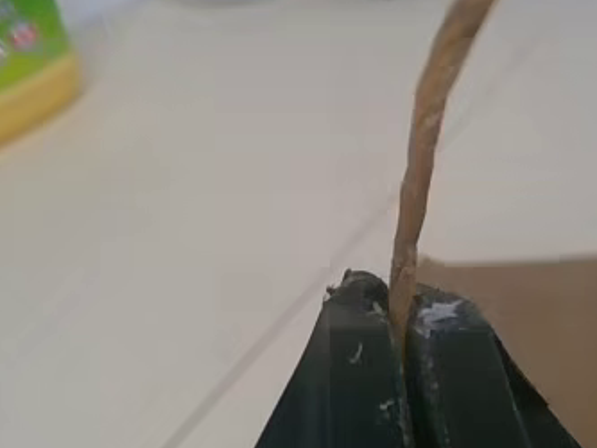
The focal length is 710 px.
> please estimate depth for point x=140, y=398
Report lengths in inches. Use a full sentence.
The camera sees point x=140, y=398 at a depth of 12.9 in.
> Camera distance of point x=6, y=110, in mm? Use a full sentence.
Point x=6, y=110 sits 523 mm from the camera.
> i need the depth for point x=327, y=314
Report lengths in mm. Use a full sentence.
Point x=327, y=314 lies at roughly 80 mm from the camera.
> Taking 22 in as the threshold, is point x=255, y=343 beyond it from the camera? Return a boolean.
false
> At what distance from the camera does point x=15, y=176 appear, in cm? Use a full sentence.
The range from the camera to point x=15, y=176 is 50.3 cm.
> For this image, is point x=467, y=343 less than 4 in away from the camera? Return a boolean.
true
